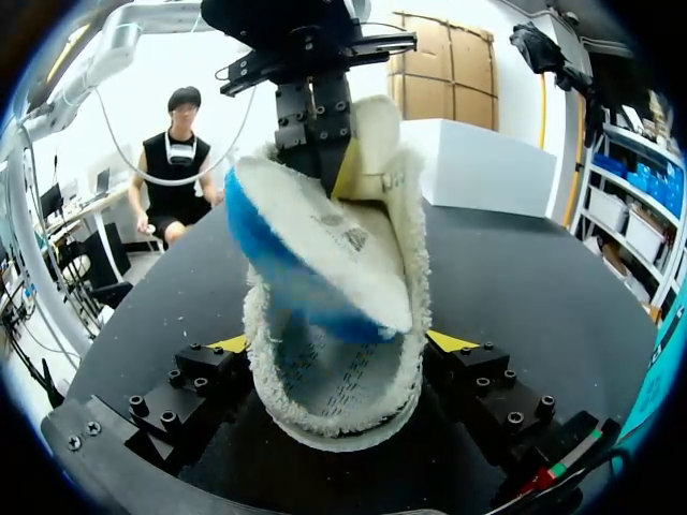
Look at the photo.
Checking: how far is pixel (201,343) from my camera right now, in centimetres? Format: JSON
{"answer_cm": 11.6}
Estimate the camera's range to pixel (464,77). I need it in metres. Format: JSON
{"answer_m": 1.003}
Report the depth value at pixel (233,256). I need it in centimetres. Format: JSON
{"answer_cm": 20.7}
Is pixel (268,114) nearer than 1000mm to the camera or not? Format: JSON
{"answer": false}
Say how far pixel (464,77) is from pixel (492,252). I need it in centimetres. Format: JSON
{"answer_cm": 154.9}
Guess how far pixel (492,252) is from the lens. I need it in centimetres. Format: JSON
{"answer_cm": 21.6}
